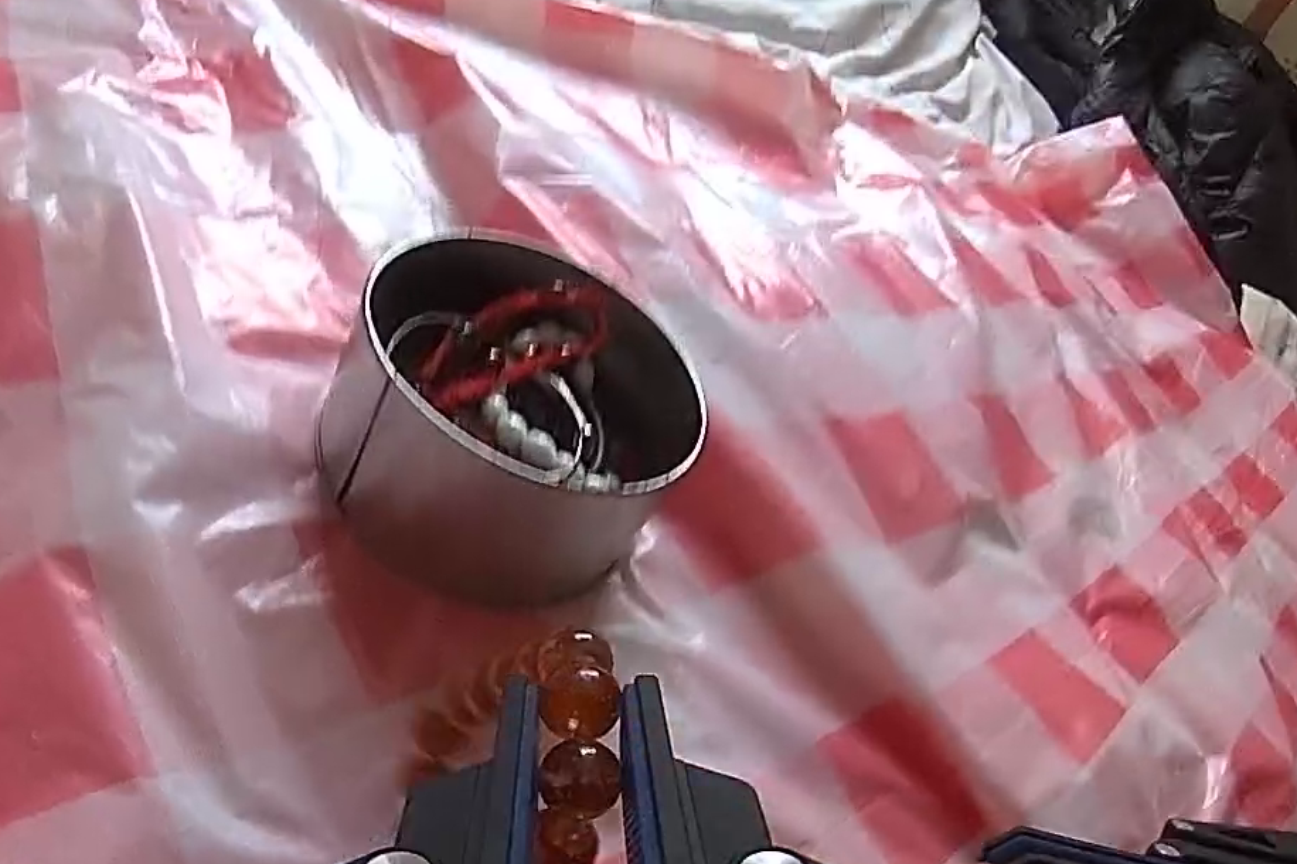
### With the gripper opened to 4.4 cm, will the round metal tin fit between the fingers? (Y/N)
N

